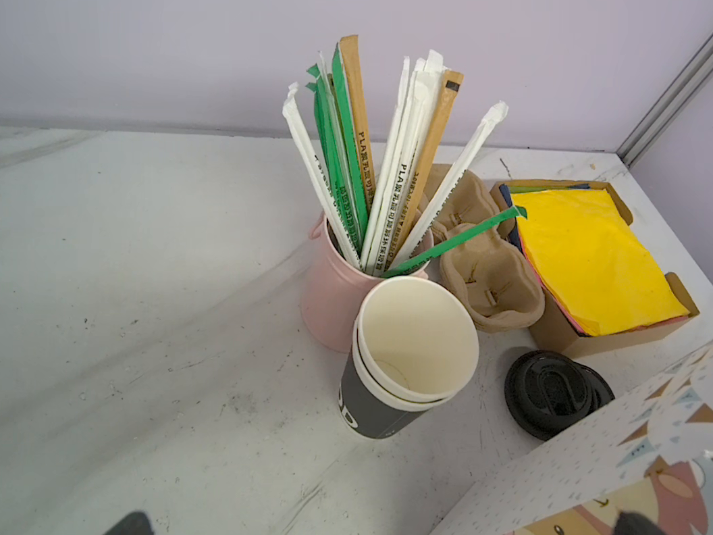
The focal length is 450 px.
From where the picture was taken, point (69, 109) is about 52 centimeters away.
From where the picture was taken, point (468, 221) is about 55 centimeters away.
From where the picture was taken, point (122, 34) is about 47 centimeters away.
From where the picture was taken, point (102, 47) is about 48 centimeters away.
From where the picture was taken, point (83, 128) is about 53 centimeters away.
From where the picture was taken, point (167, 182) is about 49 centimeters away.
